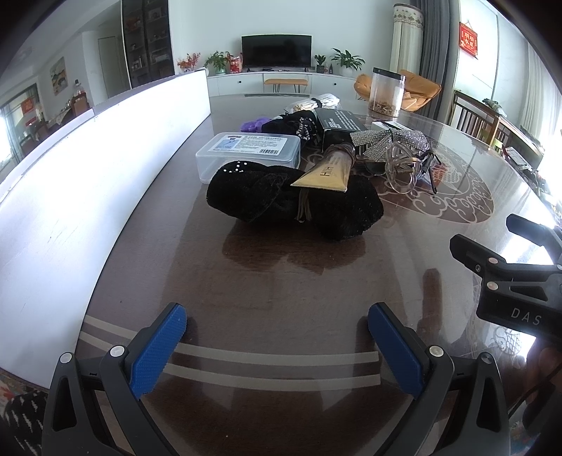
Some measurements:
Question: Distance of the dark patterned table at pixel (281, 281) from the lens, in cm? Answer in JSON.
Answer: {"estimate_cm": 13.3}

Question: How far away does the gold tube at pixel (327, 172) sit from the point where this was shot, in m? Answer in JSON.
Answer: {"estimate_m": 0.138}

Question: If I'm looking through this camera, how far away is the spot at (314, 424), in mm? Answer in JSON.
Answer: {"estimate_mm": 78}

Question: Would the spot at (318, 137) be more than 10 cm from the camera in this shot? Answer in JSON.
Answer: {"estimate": true}

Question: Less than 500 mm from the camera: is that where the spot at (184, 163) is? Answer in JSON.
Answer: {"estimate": true}

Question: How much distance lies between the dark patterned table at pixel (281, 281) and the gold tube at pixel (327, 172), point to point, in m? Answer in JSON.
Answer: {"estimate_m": 0.078}

